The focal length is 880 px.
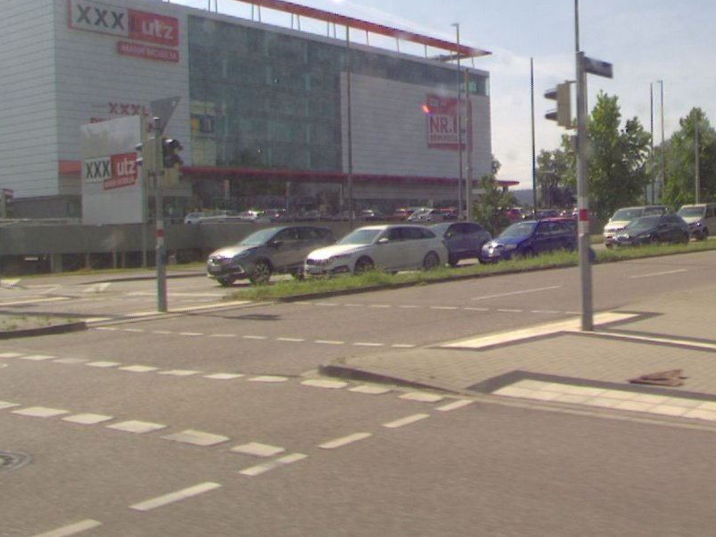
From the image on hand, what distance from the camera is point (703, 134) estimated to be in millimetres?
73497

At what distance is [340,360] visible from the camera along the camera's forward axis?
917 centimetres

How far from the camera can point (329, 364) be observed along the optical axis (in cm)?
908

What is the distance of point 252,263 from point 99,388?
15975 mm

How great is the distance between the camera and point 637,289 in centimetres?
1735

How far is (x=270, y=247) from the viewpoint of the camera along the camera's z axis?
25567 millimetres

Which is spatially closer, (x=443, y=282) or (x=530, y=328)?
(x=530, y=328)

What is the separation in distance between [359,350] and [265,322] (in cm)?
395

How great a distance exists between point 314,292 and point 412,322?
17.7ft

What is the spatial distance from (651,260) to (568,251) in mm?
2840

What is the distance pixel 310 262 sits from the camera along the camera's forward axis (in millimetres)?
23838

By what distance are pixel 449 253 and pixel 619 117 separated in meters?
42.2

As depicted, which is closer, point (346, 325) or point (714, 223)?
point (346, 325)

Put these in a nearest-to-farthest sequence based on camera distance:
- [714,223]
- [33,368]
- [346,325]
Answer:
[33,368] → [346,325] → [714,223]

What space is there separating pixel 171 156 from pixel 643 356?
10.7 metres

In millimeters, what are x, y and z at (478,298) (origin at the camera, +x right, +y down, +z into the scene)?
(2339, 571, 16713)

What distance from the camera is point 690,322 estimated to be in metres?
12.0

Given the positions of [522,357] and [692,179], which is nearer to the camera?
[522,357]

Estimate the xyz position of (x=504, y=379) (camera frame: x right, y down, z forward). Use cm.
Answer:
(141, 102, 831)

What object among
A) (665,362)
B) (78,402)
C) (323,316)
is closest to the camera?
(78,402)

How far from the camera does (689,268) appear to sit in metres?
23.8

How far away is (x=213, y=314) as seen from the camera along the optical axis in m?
16.4

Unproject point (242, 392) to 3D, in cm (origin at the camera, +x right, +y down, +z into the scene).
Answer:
(-100, 107, 838)
